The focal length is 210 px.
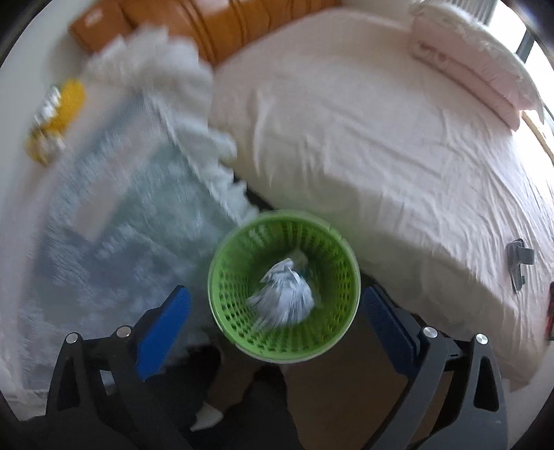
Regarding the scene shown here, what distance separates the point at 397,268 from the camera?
41.1 cm

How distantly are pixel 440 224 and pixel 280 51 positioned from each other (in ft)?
2.469

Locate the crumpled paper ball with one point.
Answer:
(286, 298)

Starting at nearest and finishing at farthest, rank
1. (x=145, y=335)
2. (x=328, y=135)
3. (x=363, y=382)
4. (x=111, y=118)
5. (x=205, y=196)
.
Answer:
(x=145, y=335) → (x=111, y=118) → (x=205, y=196) → (x=328, y=135) → (x=363, y=382)

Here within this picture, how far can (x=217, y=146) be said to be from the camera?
0.844ft

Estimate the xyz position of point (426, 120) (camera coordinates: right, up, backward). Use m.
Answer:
(0.443, 0.315, -0.455)

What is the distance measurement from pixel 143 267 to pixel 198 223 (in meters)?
0.112

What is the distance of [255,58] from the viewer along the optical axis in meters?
0.581

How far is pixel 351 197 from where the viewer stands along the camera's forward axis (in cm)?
41.0

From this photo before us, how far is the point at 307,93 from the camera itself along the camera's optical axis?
50.2cm

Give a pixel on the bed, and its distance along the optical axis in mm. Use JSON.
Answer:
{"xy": [398, 145], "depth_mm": 435}

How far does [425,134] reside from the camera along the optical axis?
0.441 meters

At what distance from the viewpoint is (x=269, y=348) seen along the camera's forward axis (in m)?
0.350

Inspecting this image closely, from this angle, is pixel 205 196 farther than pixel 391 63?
No

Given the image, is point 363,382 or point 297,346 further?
point 363,382

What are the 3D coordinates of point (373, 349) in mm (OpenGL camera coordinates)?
(412, -513, -735)

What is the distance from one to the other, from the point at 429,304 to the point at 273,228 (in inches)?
17.49

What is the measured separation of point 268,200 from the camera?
0.503 metres

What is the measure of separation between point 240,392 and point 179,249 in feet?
2.714
